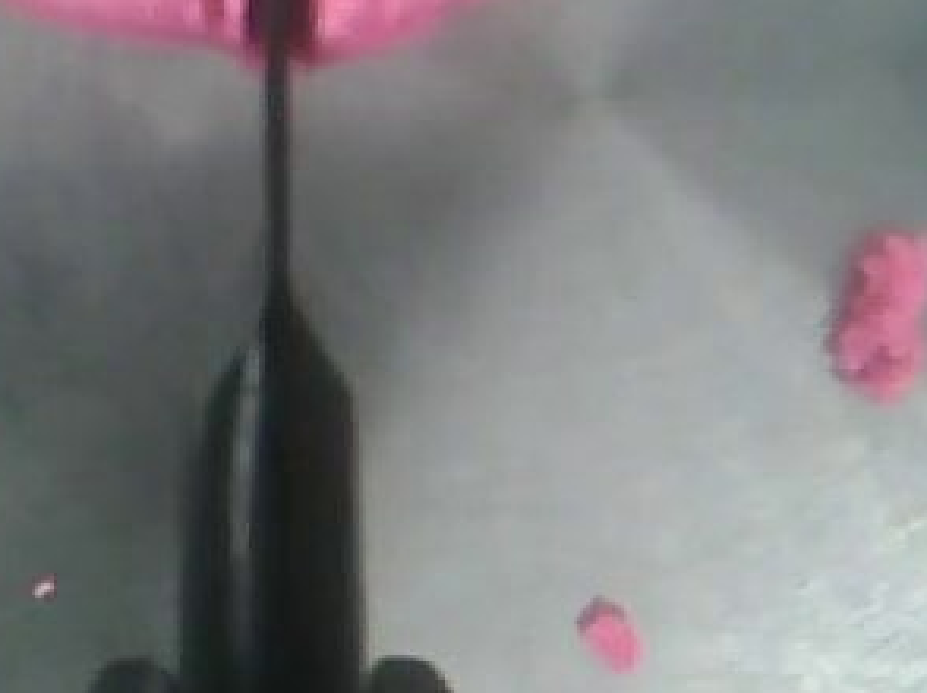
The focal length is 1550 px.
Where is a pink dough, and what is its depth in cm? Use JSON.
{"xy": [878, 335], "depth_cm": 13.7}
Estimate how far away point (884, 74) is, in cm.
12.7
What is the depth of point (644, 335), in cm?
13.5
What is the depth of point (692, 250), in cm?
13.2
